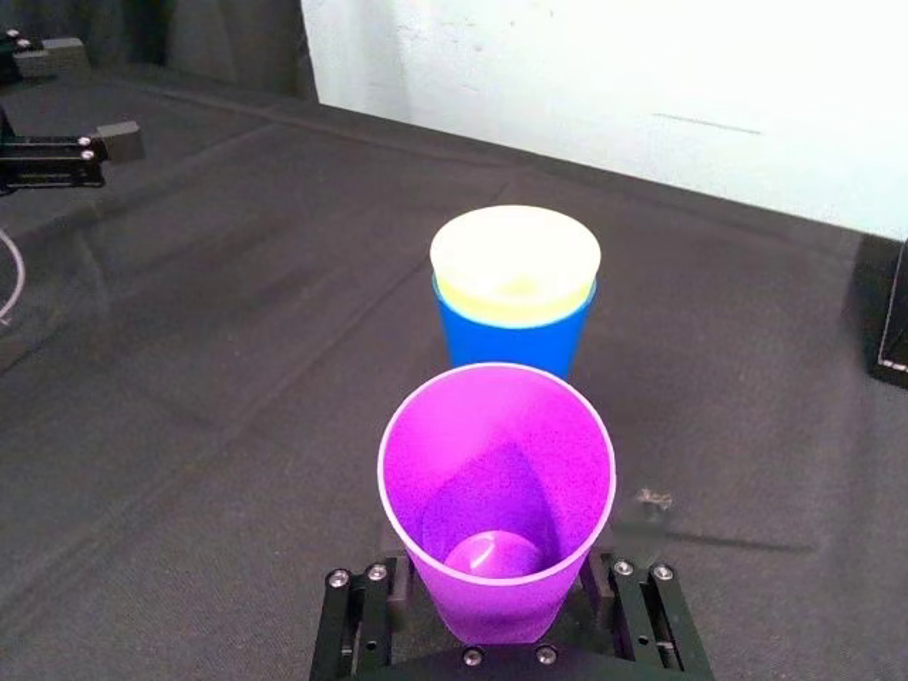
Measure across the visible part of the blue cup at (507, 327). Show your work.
True span: about 5.4 cm
Edges: (442, 325), (581, 331)
Span in pixels = sqrt((581 - 442)^2 + (331 - 325)^2) = 139 px
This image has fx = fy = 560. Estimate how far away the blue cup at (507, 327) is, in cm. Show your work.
Distance = focal length * true span / span in pixels = 560 * 5.4 / 139 = 21.8 cm
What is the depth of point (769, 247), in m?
0.370
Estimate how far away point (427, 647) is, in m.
0.197
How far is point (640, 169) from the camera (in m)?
0.711
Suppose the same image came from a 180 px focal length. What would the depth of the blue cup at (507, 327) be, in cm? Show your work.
Distance = focal length * true span / span in pixels = 180 * 5.4 / 139 = 7.0 cm
